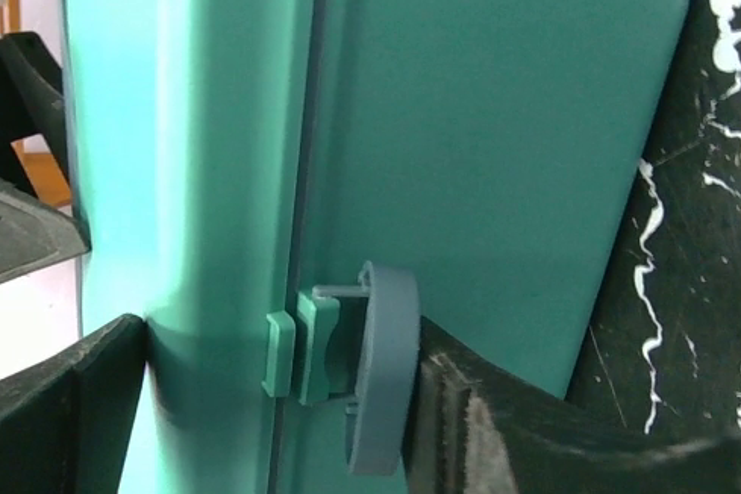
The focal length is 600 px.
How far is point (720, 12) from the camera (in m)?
0.16
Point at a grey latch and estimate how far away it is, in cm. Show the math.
Pixel: (379, 406)
Endpoints: (362, 273), (399, 461)
Size in pixels = sqrt((399 - 362)**2 + (461 - 273)**2) = 192 px
Real size ~ 4.0 cm
Depth = focal length * real size / size in pixels = 600 * 4.0 / 192 = 12.5 cm
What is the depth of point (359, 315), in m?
0.13
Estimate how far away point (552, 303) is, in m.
0.19
